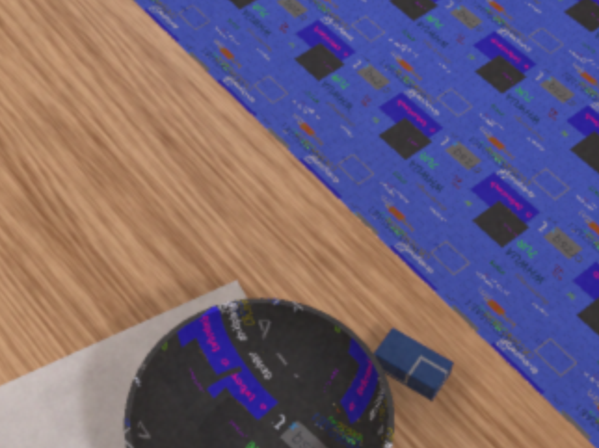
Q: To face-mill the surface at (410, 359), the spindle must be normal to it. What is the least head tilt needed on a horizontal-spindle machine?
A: roughly 89 deg
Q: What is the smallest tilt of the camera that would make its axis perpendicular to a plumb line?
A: roughly 55 deg
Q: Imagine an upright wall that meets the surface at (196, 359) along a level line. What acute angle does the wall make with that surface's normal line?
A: roughly 63 deg
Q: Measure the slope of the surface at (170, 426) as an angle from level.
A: roughly 50 deg
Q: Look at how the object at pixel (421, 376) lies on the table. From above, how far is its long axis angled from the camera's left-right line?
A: roughly 34 deg
